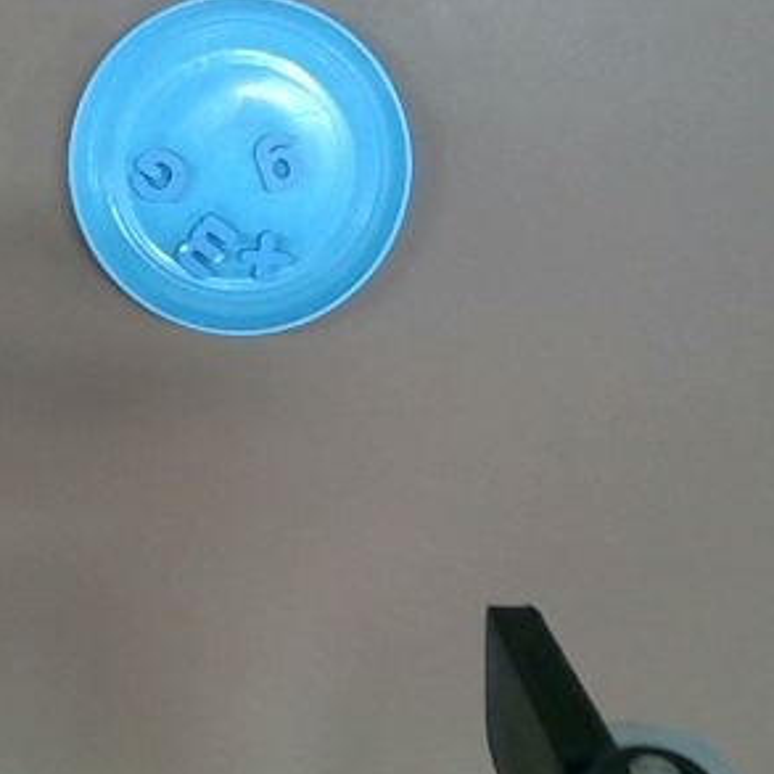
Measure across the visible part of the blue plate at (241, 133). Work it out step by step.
Physical size ≈ 19.7 cm
Opposite edges: (70, 163), (410, 163)
Size in the image = 410 − 70 = 340 px
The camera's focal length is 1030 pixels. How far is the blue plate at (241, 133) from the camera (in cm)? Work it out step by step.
Distance from the camera = focal length × physical size ÷ size in the image = 1030 × 19.7 ÷ 340 = 59.7 cm
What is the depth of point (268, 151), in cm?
60.5
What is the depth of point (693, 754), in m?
0.67
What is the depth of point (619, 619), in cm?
65.9
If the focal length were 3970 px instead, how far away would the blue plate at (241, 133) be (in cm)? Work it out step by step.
Distance from the camera = focal length × physical size ÷ size in the image = 3970 × 19.7 ÷ 340 = 230.0 cm
